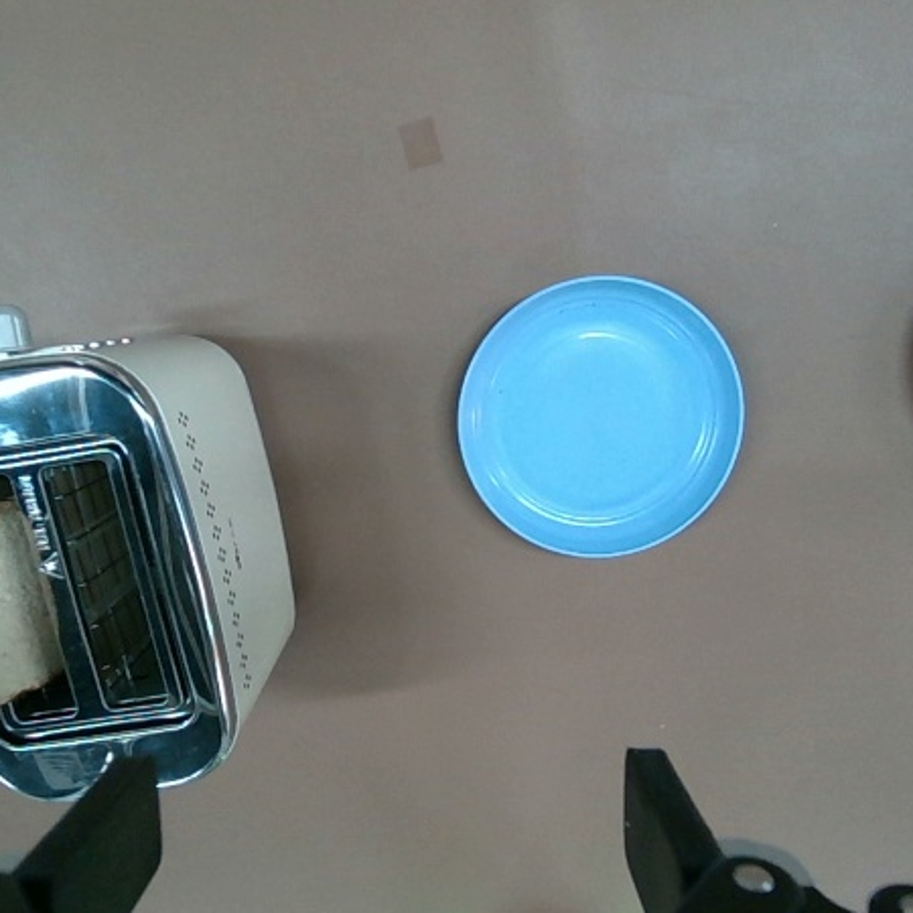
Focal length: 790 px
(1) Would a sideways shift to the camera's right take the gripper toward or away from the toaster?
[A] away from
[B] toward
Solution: [A] away from
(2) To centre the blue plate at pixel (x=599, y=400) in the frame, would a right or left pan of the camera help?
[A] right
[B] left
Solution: [A] right
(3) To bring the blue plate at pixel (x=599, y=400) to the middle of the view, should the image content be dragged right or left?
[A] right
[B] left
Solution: [B] left
